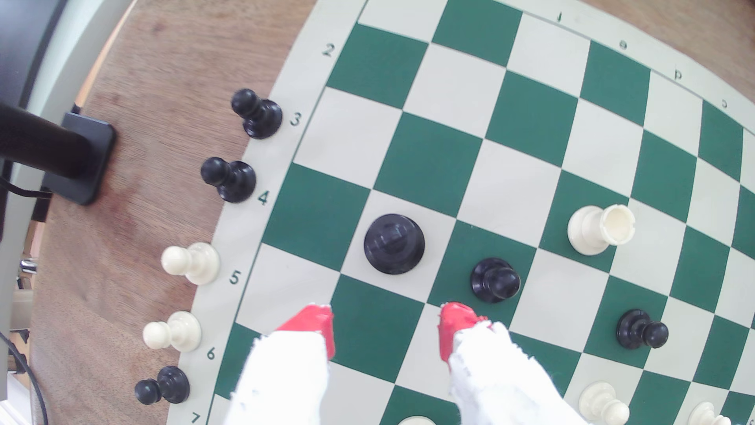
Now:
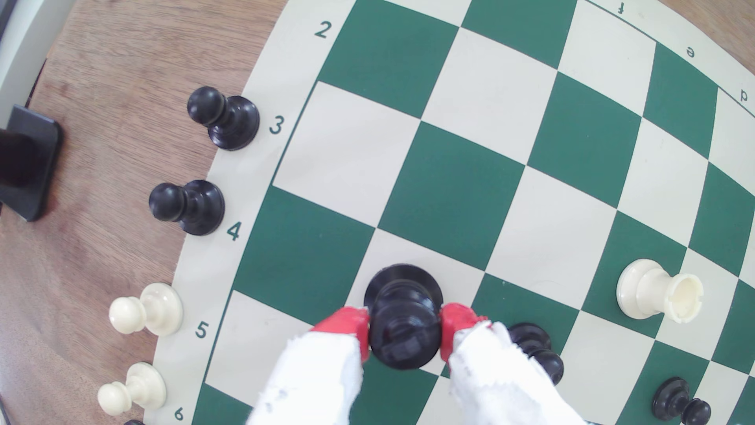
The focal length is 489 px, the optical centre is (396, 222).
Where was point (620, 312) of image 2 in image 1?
[573, 250]
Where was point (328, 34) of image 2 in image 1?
[333, 53]
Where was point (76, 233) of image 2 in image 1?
[127, 211]
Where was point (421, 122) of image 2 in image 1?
[403, 112]
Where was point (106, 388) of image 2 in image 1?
[151, 325]
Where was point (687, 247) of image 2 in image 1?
[629, 197]
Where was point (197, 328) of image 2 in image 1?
[231, 276]
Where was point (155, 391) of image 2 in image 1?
[192, 333]
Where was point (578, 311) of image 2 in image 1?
[536, 248]
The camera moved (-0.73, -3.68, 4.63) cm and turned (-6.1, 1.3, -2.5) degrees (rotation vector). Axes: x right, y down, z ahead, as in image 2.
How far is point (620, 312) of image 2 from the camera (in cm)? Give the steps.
Match in image 1: (573, 250)
Lens distortion: too large to triangulate
Depth by eye ≈ 15.1 cm
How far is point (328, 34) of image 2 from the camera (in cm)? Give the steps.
Match in image 1: (333, 53)
Lens distortion: too large to triangulate
Depth by eye ≈ 15.2 cm
